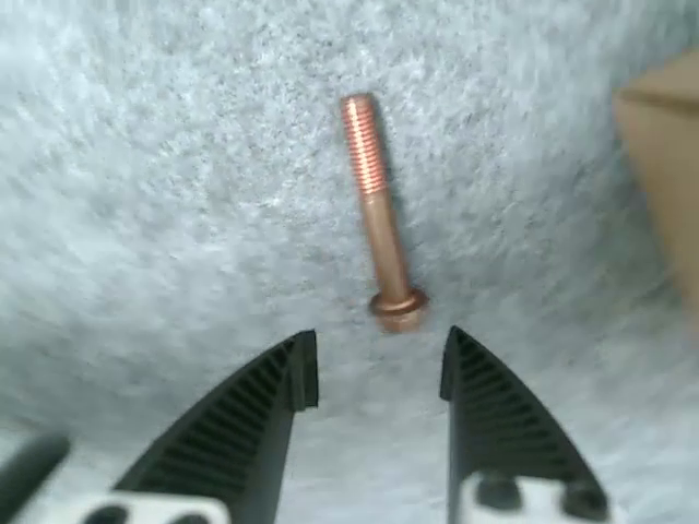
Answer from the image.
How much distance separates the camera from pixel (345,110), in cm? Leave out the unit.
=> 14.1
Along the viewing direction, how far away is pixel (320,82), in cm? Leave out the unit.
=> 14.0
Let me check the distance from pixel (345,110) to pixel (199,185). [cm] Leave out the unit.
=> 5.1
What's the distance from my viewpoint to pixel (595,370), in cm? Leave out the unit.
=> 18.5
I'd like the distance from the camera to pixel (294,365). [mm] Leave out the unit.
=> 114
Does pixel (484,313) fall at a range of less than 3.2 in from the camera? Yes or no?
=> no
